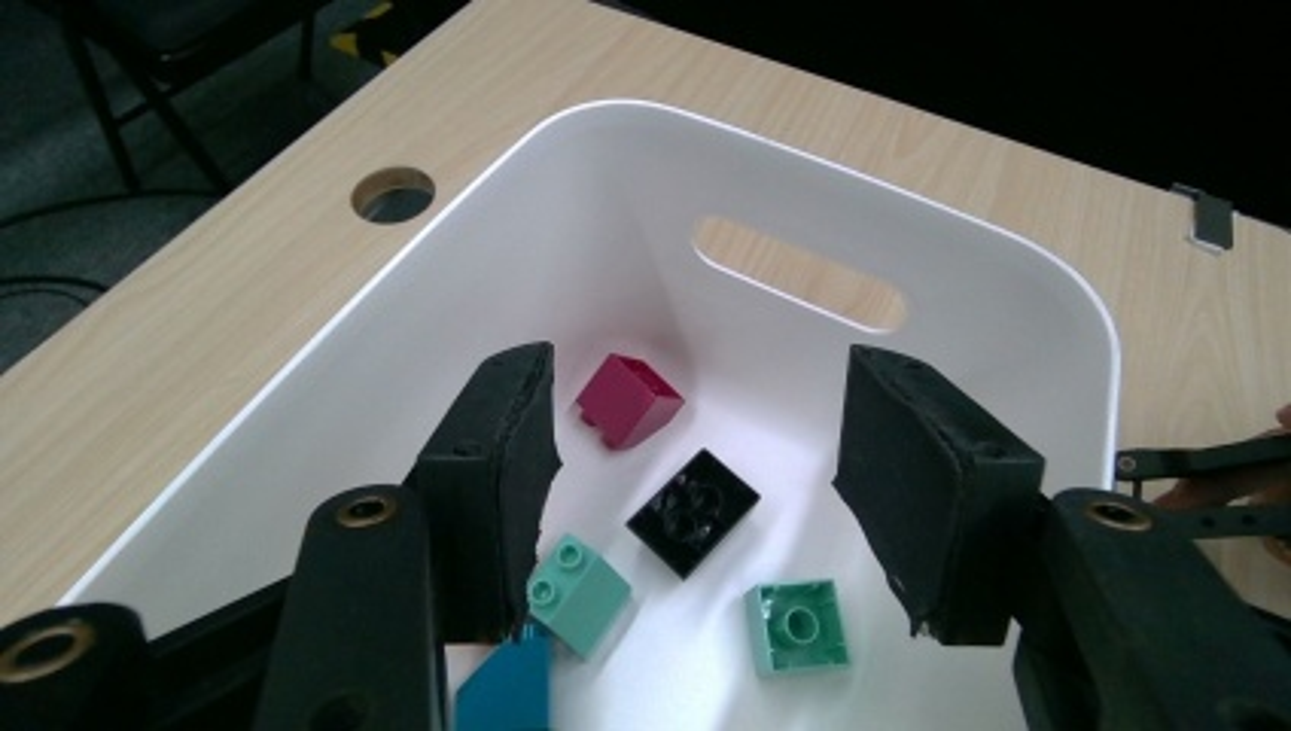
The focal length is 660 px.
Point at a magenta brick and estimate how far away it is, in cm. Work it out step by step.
Location: (631, 400)
Edge pixels: (596, 372), (654, 431)
Apparent size = sqrt((654 - 596)^2 + (431 - 372)^2) = 83 px
Actual size: about 3.7 cm
Depth = focal length * actual size / apparent size = 660 * 3.7 / 83 = 29.4 cm
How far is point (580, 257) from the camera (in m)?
0.252
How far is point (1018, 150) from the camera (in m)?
0.444
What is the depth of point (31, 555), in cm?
27.4
